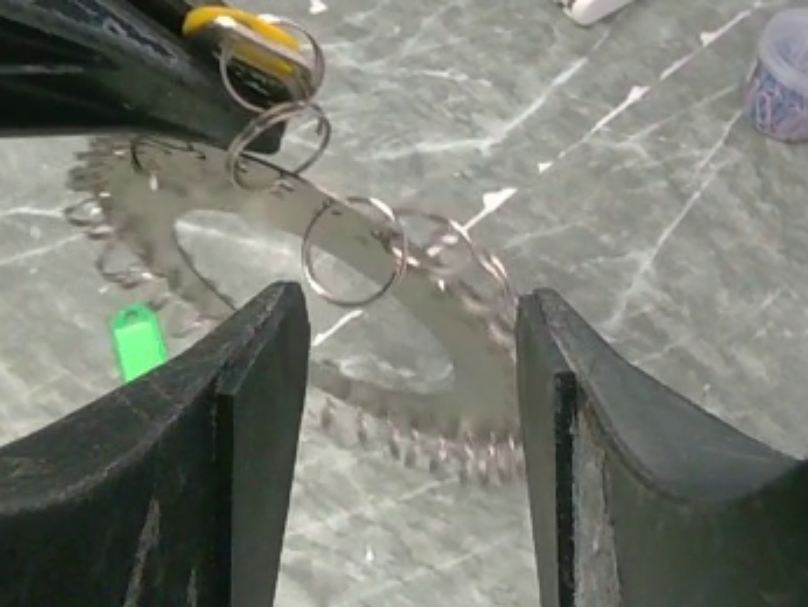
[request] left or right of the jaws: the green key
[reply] Easy: left.
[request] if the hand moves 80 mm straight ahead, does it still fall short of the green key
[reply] yes
